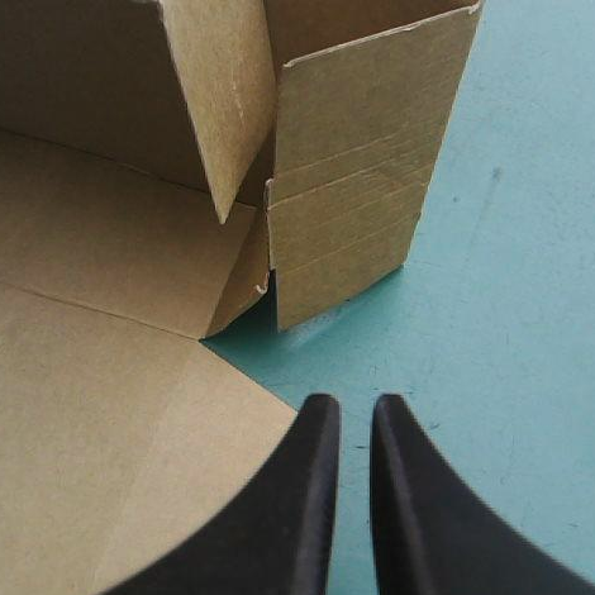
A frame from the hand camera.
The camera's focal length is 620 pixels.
Alignment to the box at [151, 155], two components please: lateral and vertical. [cm] A rough figure will do. Count right and down as positive.
-12, 0
From the tips of the fingers, how far forward along the approach axis is the box (cm)? A rough figure will do.
29
